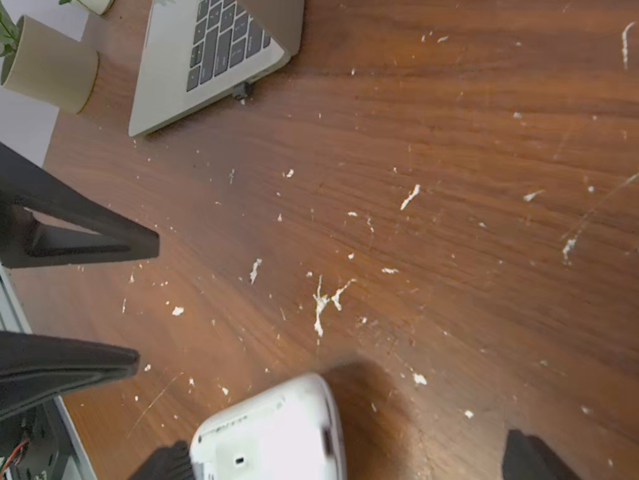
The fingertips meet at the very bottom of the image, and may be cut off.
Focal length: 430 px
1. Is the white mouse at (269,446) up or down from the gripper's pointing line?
Down
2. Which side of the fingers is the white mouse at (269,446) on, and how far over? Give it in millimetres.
Left by 26 millimetres
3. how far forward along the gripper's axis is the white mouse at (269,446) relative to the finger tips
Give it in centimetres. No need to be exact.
Approximately 5 centimetres
